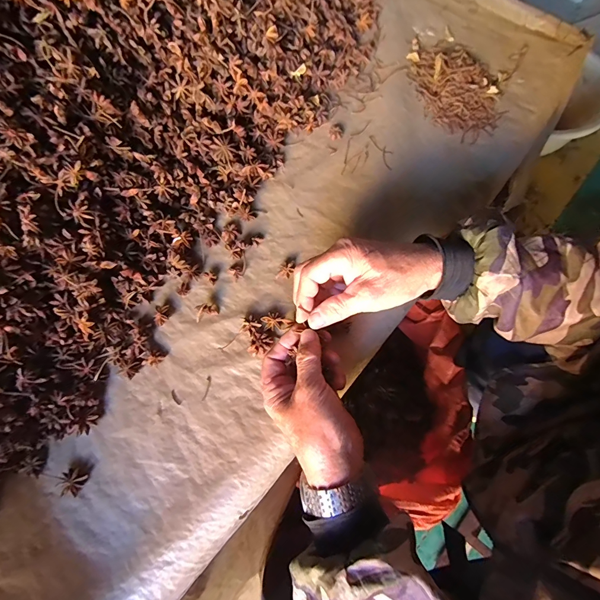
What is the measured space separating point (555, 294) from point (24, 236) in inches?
20.26

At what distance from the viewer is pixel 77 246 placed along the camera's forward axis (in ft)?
1.275

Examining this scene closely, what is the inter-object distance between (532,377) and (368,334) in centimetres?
20.2

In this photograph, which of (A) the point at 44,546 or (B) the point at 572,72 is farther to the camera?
(B) the point at 572,72

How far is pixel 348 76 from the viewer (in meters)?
0.519

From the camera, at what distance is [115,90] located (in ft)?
1.327

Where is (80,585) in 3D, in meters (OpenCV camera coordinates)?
(-0.204, 0.266, 0.327)

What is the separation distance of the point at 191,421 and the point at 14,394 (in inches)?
7.16

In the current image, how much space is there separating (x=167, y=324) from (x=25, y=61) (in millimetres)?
304

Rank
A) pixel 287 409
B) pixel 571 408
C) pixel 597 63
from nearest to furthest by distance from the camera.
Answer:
1. pixel 287 409
2. pixel 571 408
3. pixel 597 63

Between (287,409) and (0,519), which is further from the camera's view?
(0,519)

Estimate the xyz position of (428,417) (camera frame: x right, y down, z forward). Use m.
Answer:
(0.224, 0.204, 0.609)

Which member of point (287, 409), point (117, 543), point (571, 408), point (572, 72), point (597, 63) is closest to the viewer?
point (287, 409)

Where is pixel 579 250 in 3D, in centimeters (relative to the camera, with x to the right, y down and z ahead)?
(24.9, -4.4, 31.2)

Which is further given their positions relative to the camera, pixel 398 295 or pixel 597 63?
pixel 597 63

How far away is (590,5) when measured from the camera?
1.378 m

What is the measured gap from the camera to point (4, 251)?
1.144ft

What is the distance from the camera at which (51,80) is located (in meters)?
0.372

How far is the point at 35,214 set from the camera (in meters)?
0.365

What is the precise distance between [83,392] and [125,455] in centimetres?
8.5

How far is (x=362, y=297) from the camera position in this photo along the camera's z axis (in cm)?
30.7

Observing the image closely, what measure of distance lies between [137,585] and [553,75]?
792mm

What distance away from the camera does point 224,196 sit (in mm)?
453
